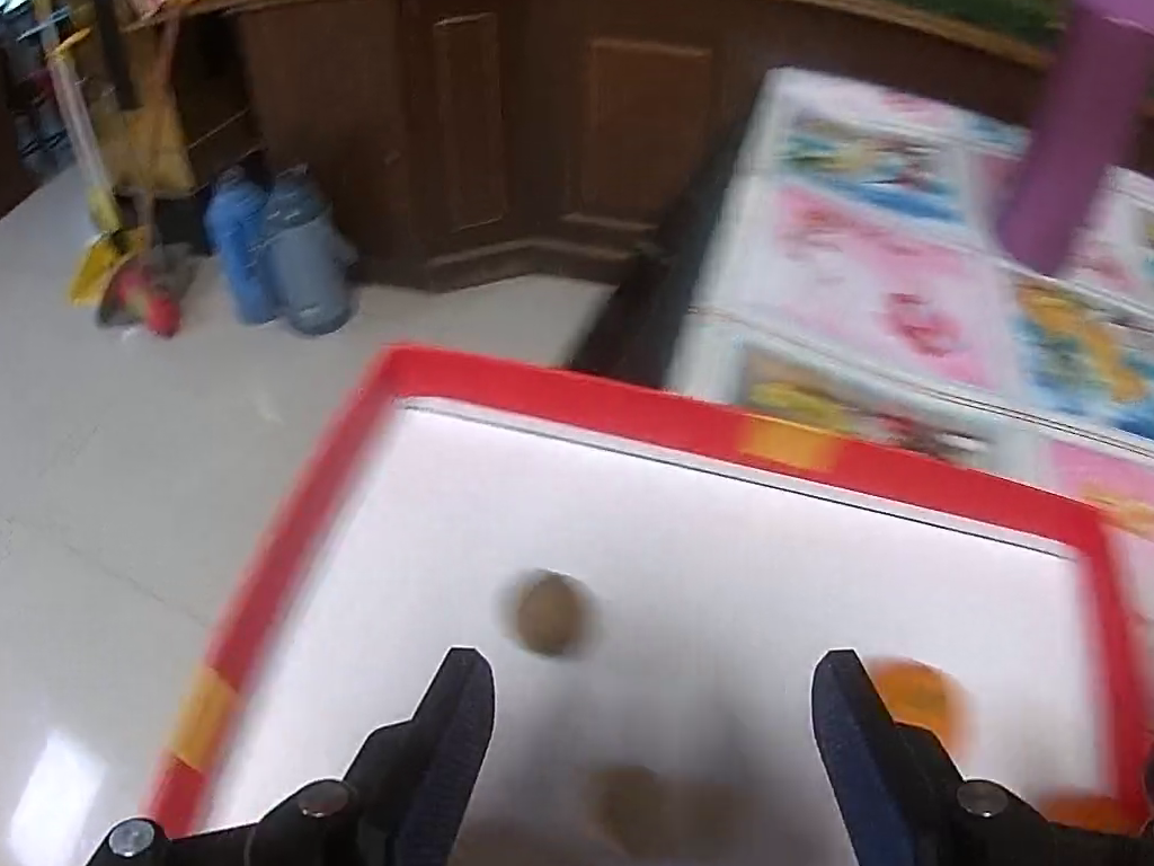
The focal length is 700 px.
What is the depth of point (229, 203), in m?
1.21
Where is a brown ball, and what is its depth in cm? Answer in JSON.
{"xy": [550, 612], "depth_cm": 17.8}
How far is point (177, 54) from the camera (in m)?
1.18
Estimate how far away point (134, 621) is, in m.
0.95
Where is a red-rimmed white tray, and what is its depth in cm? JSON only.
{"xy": [731, 546], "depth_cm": 21.9}
